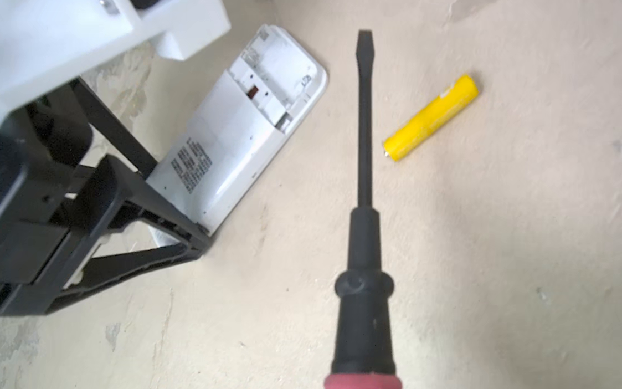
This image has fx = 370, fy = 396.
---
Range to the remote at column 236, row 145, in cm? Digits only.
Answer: 20.6
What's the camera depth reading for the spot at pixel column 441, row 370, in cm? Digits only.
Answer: 13.2
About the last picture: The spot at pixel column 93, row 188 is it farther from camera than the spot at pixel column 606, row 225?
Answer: Yes.
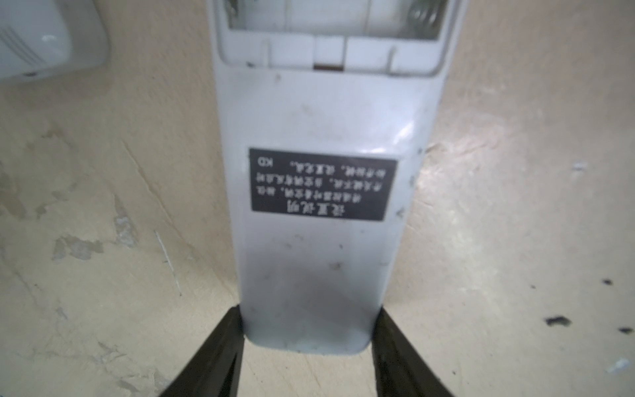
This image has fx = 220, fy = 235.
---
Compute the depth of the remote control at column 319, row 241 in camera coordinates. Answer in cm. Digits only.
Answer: 6.6
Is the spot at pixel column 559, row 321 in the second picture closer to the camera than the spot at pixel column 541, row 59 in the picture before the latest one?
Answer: Yes.
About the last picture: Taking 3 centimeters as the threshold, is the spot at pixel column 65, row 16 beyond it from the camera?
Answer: Yes.
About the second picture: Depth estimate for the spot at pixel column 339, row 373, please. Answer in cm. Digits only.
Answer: 12.6
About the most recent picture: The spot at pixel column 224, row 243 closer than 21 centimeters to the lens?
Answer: Yes.
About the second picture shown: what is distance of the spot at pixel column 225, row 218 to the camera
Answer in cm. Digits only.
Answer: 9.3
